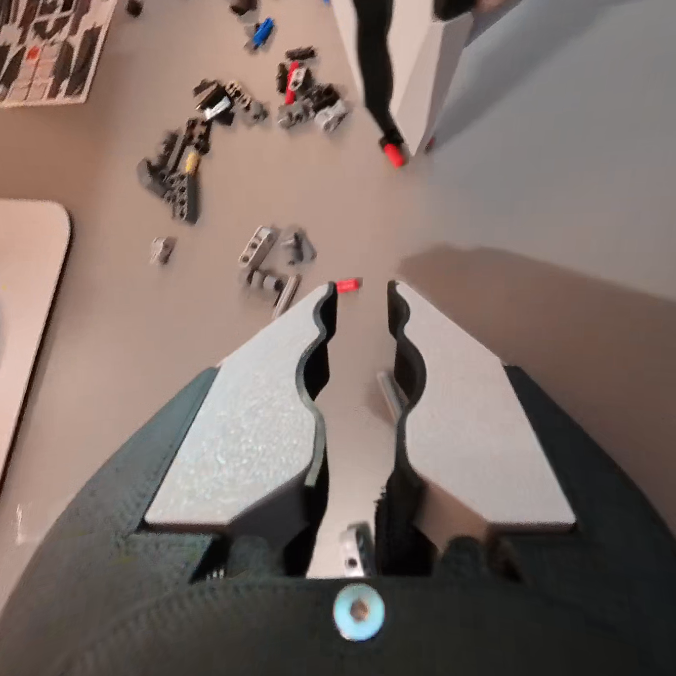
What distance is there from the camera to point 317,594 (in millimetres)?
52

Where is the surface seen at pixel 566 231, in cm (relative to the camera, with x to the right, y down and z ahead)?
(9.0, -4.2, 15.3)

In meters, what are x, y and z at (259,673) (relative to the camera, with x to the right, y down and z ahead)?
(-0.008, 0.036, 0.046)

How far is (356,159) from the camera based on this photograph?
0.199 m

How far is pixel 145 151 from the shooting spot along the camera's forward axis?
0.879ft

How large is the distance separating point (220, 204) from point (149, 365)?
3.93 inches

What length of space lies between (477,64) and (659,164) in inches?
3.52

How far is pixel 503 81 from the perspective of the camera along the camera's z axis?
6.75 inches

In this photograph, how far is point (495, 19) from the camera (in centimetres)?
13.9

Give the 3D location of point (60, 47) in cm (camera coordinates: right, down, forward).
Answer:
(-21.7, -23.1, 33.0)

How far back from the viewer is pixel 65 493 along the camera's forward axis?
0.830 ft

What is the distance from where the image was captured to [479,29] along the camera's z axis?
0.457 ft

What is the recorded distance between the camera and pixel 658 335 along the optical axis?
0.135 metres

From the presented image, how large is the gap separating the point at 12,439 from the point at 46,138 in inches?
8.67

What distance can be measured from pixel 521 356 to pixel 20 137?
406mm

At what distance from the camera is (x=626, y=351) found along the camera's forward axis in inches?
5.47

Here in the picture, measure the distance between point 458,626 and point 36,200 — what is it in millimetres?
379

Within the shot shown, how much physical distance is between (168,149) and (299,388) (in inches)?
8.99
